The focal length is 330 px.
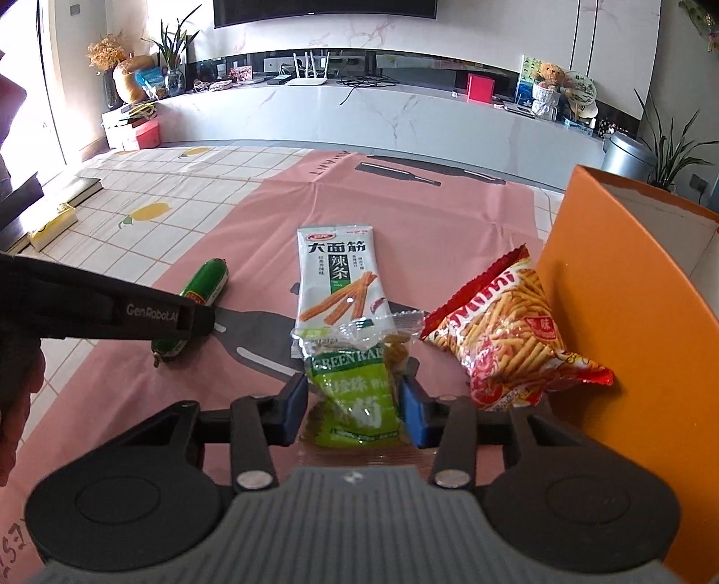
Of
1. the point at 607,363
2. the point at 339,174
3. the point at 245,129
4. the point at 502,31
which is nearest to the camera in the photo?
the point at 607,363

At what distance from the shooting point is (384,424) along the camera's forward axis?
12.8 centimetres

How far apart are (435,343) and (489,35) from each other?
5.614 feet

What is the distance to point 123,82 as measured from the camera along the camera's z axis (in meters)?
1.441

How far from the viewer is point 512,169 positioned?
1.377 m

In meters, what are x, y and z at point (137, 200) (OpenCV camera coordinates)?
(-0.272, -0.129, 0.344)

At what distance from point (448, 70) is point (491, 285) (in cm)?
171.9

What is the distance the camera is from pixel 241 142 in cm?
159.8

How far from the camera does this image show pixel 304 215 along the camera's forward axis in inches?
11.90

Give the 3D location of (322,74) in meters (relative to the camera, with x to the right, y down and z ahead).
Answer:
(-0.168, -1.182, 1.446)

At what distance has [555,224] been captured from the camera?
0.556 feet

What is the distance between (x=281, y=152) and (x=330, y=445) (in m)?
0.406

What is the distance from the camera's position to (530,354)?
0.442 ft

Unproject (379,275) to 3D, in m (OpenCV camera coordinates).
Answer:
(0.018, -0.021, 0.245)

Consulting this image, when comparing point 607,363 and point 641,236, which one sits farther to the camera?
point 607,363

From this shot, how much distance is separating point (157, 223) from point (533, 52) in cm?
175.5

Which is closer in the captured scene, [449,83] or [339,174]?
[339,174]

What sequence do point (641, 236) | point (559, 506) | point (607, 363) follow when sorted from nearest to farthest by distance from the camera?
point (559, 506) → point (641, 236) → point (607, 363)

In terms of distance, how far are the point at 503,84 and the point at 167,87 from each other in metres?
1.920

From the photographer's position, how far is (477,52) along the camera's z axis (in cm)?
122.1

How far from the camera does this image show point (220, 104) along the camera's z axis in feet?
4.894

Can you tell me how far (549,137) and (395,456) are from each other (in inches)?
63.20

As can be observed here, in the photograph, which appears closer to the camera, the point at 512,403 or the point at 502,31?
the point at 512,403
